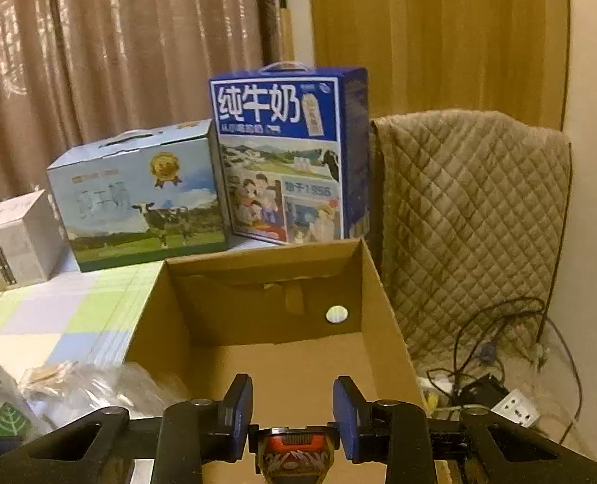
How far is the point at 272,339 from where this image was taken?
1.514ft

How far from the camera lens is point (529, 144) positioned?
2.092ft

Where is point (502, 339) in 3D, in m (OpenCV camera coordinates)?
(0.448, 0.202, 0.791)

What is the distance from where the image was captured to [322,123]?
0.521m

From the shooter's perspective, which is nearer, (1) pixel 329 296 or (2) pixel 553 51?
(1) pixel 329 296

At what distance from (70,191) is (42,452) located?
23.86 inches

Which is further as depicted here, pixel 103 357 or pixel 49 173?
pixel 49 173

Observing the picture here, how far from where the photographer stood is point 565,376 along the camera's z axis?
0.693m

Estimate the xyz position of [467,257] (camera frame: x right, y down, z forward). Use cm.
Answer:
(31.3, 2.4, 71.3)

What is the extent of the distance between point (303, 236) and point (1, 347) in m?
0.504

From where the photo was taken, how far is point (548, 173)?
2.154 ft

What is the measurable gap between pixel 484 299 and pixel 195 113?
116.7 cm

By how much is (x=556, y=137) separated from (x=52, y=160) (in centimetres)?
169.1

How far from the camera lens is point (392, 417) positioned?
8.6cm

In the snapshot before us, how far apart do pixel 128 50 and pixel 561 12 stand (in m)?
1.329

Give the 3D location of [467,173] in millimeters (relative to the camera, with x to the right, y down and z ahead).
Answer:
(289, -124, 654)

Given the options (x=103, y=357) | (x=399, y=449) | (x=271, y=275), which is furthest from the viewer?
(x=103, y=357)

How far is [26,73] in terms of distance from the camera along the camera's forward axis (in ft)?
4.072

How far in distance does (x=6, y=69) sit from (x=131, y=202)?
4.167 feet

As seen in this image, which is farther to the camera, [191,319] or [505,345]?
[505,345]

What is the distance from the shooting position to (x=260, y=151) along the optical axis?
59.3 centimetres

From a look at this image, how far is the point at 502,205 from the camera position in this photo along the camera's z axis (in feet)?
2.225

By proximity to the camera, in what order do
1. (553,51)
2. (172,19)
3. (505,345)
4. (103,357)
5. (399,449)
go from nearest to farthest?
(399,449) → (103,357) → (553,51) → (505,345) → (172,19)
